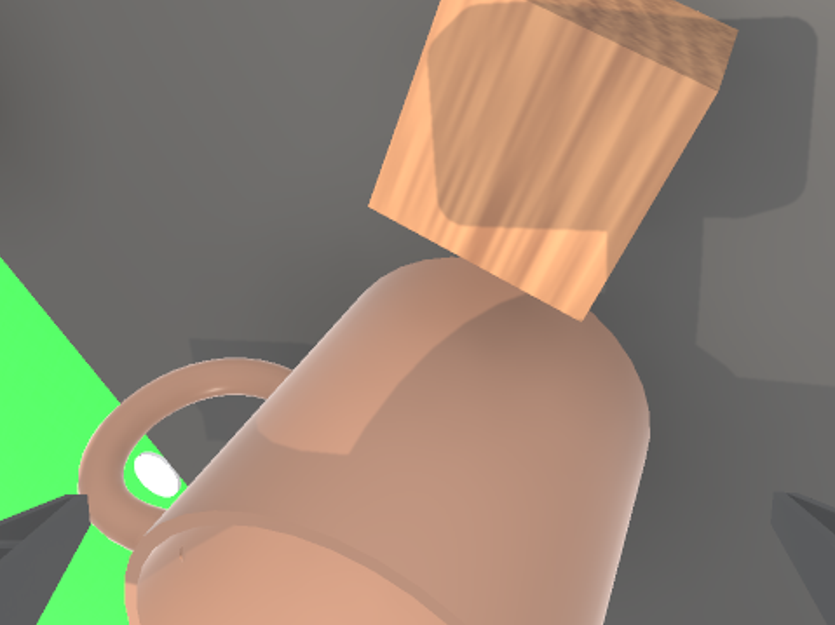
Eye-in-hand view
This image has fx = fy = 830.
In the gripper's camera frame: up or down to point at the block?
To line up on the block, the camera view shows the gripper should go up.
Verify: TCP axis passes within 0.8 inches of the mug. True or false?
true
Say how far the tool tip is from the coin. Give it in inches.
The coin is located 8.6 inches from the end effector's fingertips.
For the fingers to point straight at the point at (487,115), how much horizontal and vertical travel is needed? Give it in inches.
Depth aside, aligning with the point at (487,115) needs a move of 0.4 inches right and 2.1 inches up.
In the image from the wrist camera, what shift lines the gripper up on the point at (314,199)? Give it in inches.
Centering the claw on the point at (314,199) means moving it 1.2 inches left and 1.0 inches up.
How far should you strafe to line up with the block? Give it in inches.
Relative to the jaws, the side-to-side position of the block is 0.8 inches right.
Along the gripper's pointing direction, how far is the fingertip plane from the mug? Give it in inches.
The forward offset of the mug from the gripper's fingertips along the gripper's pointing direction is 1.0 inches.
How far does the arm still need to advance before the fingertips are even with the block? Give it in inches.
The forward offset of the block from the gripper's fingertips along the gripper's pointing direction is 1.4 inches.
